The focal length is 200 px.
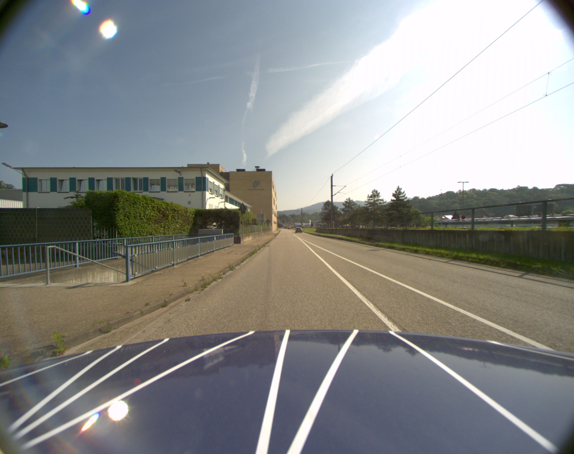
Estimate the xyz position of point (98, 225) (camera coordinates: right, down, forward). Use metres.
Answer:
(-9.04, -0.17, 9.62)

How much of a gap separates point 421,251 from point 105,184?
31022mm

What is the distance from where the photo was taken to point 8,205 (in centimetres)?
2596

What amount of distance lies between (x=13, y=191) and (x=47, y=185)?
64.3ft

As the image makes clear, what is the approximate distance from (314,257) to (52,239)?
505 inches

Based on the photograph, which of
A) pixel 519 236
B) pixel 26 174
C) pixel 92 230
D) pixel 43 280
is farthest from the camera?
pixel 26 174

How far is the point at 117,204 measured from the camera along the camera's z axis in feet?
31.8

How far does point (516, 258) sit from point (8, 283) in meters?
16.3

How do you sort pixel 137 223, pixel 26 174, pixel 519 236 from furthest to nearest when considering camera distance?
pixel 26 174 → pixel 137 223 → pixel 519 236

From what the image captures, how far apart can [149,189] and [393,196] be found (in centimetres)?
4660

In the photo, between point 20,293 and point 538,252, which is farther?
point 538,252

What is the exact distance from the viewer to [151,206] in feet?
39.0

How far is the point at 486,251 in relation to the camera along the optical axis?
26.8 ft

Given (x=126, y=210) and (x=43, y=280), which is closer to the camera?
(x=43, y=280)

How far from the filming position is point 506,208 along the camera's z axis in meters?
7.58

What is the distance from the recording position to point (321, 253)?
12595mm

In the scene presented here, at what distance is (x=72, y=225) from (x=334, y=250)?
14.2m

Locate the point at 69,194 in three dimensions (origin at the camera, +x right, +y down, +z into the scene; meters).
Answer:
(-24.86, -3.97, 22.95)

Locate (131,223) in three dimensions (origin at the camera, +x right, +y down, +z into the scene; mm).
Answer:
(-8247, -287, 10603)

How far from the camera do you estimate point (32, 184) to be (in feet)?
75.2

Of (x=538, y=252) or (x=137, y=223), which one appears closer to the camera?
(x=538, y=252)

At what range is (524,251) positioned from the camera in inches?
272

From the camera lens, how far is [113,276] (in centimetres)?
884
